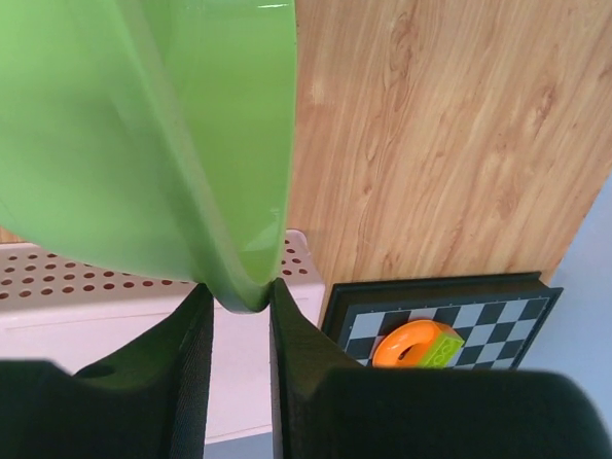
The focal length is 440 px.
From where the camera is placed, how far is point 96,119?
0.265ft

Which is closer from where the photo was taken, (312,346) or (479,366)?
(312,346)

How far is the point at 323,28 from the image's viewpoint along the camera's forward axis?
13.94 inches

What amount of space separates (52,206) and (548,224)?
23.88 inches

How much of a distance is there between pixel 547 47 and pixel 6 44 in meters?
0.489

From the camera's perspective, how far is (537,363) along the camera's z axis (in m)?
0.665

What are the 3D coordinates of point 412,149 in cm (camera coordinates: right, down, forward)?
(10.4, -7.8, 44.9)

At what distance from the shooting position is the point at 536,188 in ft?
1.790

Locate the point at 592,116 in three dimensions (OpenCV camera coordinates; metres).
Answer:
(0.312, -0.123, 0.518)

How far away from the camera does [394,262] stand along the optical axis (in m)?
0.523

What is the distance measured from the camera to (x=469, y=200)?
0.514m

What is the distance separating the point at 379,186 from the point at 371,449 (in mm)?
436

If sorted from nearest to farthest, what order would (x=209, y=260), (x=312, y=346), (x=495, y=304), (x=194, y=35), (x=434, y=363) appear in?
1. (x=312, y=346)
2. (x=209, y=260)
3. (x=194, y=35)
4. (x=434, y=363)
5. (x=495, y=304)

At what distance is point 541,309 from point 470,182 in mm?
233

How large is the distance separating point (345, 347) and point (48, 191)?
44.4 cm

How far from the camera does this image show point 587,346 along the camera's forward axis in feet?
1.980

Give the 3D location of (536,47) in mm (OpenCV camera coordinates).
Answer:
(216, -172, 442)

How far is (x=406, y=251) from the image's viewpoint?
52.1cm

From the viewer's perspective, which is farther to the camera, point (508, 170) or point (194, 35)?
point (508, 170)

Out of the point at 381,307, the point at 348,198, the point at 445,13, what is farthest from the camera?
the point at 381,307

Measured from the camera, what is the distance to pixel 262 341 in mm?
373

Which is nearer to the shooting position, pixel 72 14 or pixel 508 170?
pixel 72 14

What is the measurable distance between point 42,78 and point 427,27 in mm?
375
